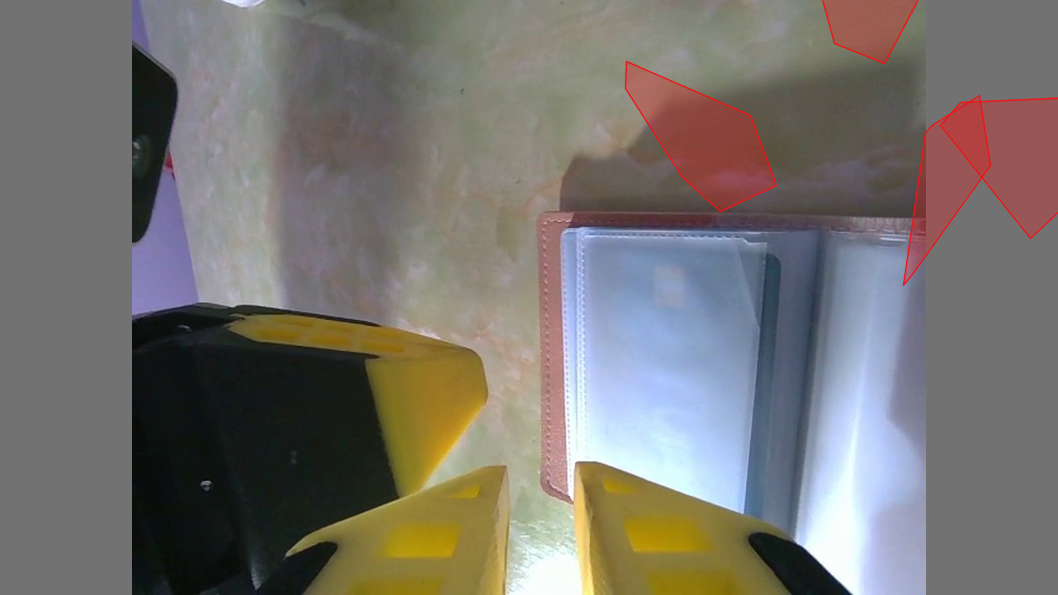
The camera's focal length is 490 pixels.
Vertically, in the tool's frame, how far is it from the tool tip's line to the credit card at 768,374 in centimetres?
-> Up 0.9 cm.
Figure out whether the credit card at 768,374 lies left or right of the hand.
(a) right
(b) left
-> (a) right
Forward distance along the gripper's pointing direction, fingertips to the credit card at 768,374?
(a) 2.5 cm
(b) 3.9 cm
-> (a) 2.5 cm
